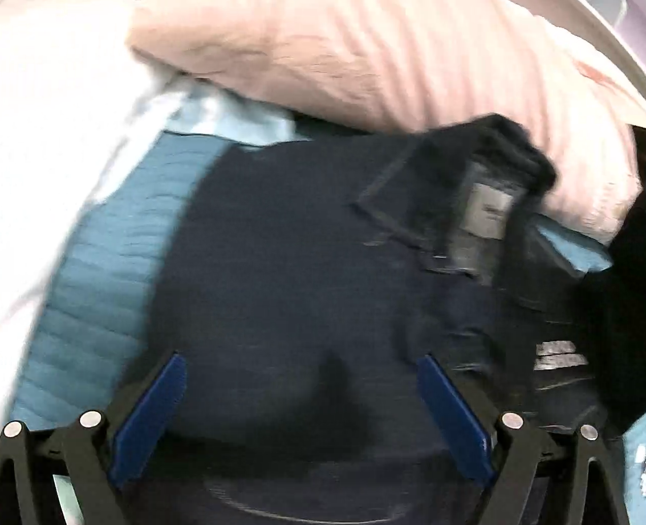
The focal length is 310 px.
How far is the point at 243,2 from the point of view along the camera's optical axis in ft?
0.56

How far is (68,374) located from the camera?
0.455 feet

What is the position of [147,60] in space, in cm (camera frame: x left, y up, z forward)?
(15.3, 18.3, 20.4)

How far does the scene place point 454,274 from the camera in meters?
0.23

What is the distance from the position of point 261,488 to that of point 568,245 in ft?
1.42

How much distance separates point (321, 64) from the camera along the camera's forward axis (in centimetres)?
20.9

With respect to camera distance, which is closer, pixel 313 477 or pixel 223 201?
pixel 313 477

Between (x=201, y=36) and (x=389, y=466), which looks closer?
(x=389, y=466)

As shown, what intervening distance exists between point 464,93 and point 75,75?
12.67 inches

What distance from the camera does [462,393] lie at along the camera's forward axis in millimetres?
81

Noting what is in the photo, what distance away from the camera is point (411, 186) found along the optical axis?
24.3cm

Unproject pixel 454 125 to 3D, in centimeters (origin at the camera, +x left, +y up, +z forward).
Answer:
(-11.3, 11.6, 23.1)

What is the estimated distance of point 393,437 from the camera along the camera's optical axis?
15.4 cm

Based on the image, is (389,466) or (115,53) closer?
(389,466)

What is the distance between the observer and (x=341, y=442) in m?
0.14

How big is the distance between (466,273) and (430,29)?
0.20 m

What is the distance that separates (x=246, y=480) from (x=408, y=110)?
283 mm

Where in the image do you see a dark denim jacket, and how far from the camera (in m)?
(283, 268), 0.187 m

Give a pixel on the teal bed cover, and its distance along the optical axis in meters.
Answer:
(99, 298), 0.171 meters
